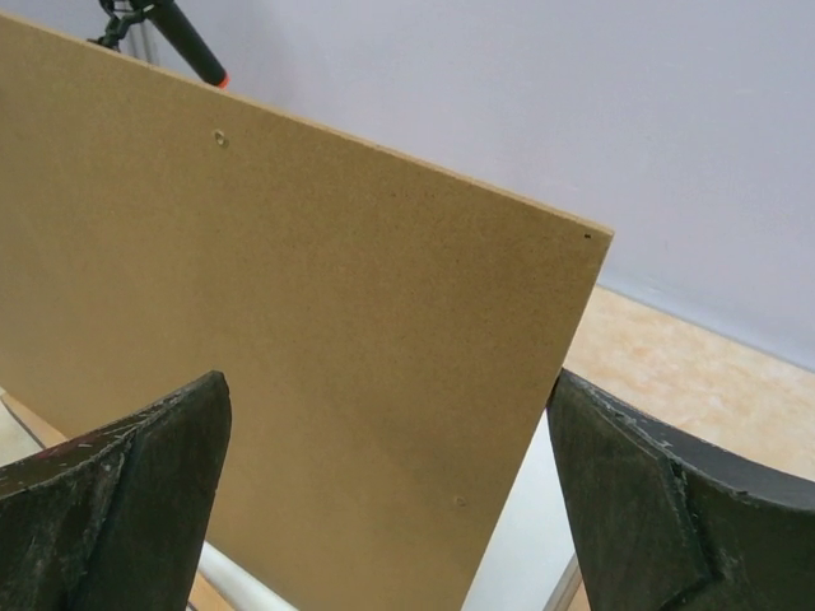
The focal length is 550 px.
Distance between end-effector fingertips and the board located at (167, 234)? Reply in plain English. My estimate: 9.8 cm.
